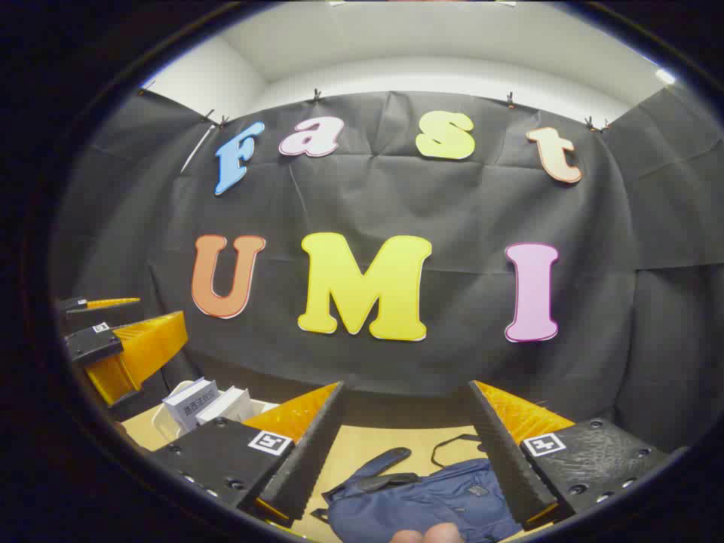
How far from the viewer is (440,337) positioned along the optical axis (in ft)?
1.95

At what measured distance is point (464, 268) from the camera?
2.026 ft

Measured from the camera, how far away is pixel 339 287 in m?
0.66

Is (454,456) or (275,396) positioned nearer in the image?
(454,456)

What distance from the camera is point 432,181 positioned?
0.68m

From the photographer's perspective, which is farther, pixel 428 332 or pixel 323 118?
pixel 323 118

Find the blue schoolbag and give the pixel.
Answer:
[424, 498]

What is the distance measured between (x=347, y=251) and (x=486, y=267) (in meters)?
0.38

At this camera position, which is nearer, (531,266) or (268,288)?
(531,266)

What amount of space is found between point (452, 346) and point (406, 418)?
283mm

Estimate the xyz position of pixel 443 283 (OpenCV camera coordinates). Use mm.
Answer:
(209, 31, 617)

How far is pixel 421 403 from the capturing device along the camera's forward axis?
58.2 centimetres

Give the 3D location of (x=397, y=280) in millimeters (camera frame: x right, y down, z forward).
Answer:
(90, 26, 636)

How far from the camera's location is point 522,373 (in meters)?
0.55

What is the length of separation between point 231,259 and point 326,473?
74.5 cm

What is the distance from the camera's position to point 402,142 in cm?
72.1

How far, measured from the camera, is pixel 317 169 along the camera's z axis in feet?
2.44

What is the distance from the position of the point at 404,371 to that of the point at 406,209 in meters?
0.51
